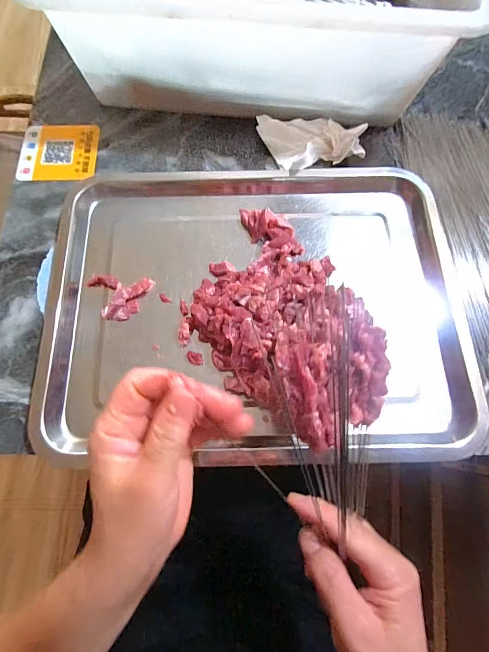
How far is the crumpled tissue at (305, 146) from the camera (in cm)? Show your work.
Edge pixels: (263, 143), (364, 149)
Actual size ≈ 11.7 cm
Size in the image = √((364 − 263)² + (149 − 143)²) = 101 px
Focal length ≈ 340 px
Depth = focal length × actual size / size in the image = 340 × 11.7 / 101 = 39.4 cm
